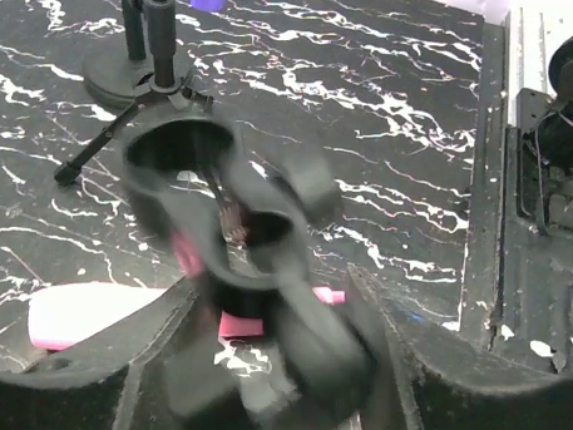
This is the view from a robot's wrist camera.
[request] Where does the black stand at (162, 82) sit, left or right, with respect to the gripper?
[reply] Going by the photo, left.
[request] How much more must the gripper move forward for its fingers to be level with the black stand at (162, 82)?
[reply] Close to 8.6 inches.
